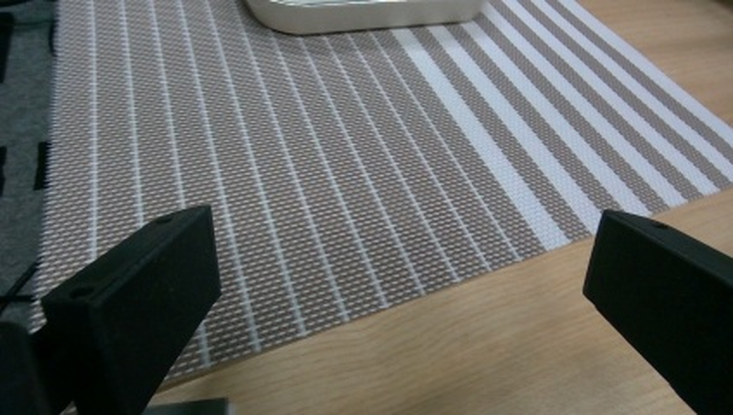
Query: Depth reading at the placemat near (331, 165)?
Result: Looks like 0.142 m.
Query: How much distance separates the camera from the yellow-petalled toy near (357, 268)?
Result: No yellow-petalled toy in view, so I can't say.
